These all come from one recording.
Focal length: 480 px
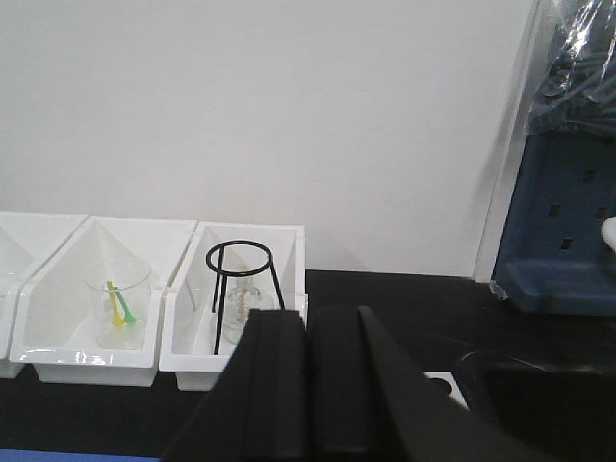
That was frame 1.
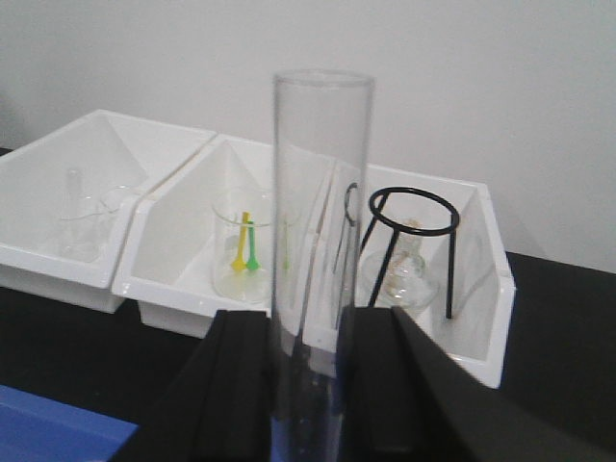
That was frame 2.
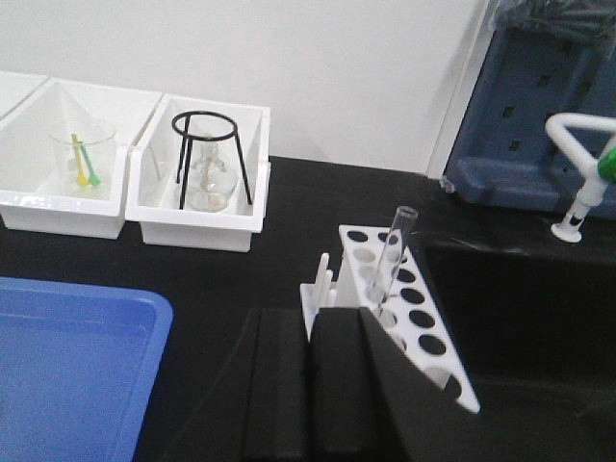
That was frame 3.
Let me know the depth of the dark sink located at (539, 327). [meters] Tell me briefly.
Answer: The depth is 0.674 metres.
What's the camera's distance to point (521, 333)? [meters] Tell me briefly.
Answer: 0.671 metres from the camera.
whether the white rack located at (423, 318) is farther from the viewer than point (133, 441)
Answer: yes
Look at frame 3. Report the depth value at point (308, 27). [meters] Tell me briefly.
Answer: Its depth is about 0.708 metres.
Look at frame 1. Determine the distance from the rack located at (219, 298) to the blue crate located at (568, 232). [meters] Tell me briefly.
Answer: Roughly 0.545 metres.
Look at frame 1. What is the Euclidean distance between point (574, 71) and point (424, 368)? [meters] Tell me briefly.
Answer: I'd say 0.411 metres.
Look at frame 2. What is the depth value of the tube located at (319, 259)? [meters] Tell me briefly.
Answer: Close to 0.103 metres.
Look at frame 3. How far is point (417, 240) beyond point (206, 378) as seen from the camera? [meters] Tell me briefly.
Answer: Around 0.237 metres deeper.
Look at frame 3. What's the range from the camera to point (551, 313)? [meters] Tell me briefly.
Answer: Looks like 0.687 metres.
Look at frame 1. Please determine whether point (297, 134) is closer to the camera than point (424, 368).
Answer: no
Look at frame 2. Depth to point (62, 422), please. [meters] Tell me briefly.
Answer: Depth: 0.317 metres.
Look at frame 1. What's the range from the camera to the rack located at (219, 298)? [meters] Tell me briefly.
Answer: Depth: 0.557 metres.
